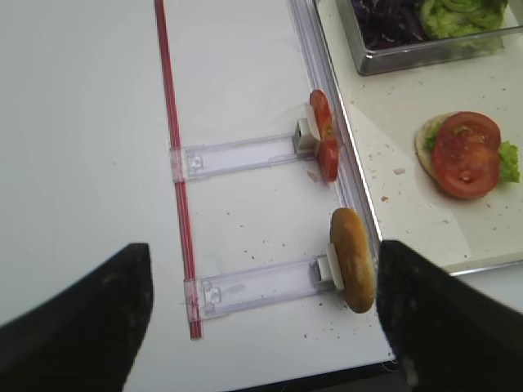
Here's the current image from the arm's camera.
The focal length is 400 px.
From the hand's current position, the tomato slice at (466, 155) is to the right.
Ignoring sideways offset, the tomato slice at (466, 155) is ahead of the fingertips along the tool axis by 27 cm.
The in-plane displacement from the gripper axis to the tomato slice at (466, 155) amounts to 20 cm to the right and 5 cm down.
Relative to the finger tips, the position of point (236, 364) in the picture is lower.
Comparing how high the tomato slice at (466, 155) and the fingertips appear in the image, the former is higher.
